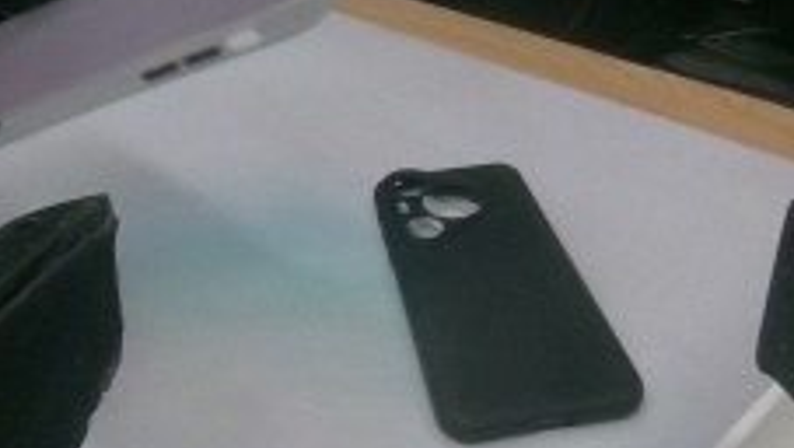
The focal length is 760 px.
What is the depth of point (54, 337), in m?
0.077
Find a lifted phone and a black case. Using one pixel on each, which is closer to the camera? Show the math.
Lifted phone: pixel (148, 22), depth ~ 22.3 cm
Black case: pixel (508, 302), depth ~ 31.4 cm
Depths: 22.3 < 31.4
Closer to the camera: lifted phone
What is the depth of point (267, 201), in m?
0.404
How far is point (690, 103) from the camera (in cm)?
49.9
